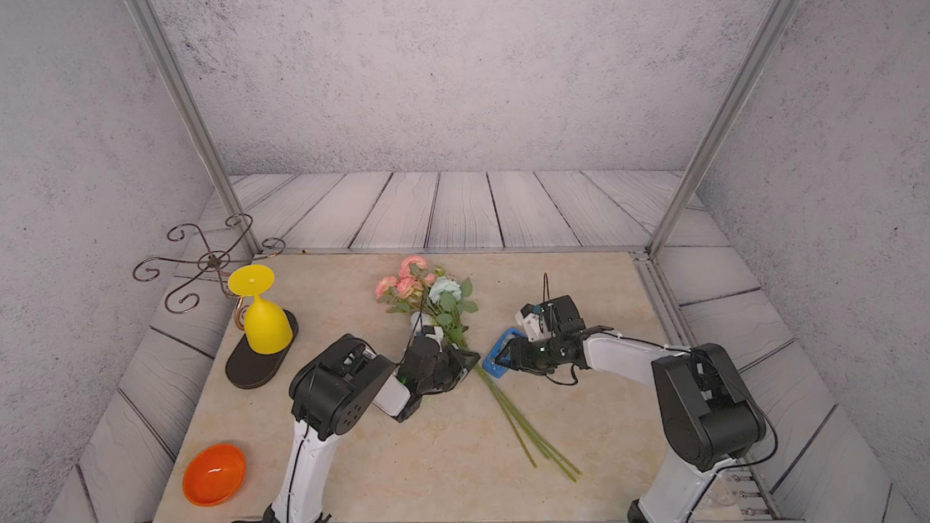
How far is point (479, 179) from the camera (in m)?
1.099
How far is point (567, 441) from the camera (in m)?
0.876
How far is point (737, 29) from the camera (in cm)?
83.4
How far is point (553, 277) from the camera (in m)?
1.176
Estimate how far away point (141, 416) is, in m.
0.789
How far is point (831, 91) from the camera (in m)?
0.716
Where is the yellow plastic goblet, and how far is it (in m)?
(268, 330), 0.781 m
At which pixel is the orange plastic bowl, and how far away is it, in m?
(215, 474), 0.815 m
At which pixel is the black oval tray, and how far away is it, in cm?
(236, 357), 99.2 cm
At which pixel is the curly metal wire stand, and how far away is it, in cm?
(217, 261), 78.3 cm
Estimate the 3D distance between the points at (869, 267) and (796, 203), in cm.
18.1
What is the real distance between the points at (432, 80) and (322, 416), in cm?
72.3
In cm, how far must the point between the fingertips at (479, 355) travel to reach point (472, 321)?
11.6
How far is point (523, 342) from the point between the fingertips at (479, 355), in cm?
14.1
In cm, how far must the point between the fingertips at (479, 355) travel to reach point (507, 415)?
14.7
